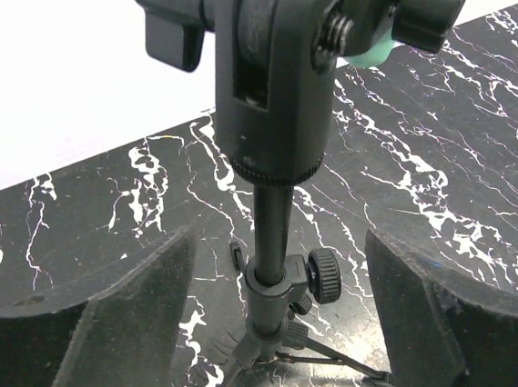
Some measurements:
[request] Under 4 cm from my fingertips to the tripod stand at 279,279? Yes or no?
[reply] yes
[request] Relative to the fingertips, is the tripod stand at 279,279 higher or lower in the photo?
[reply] lower
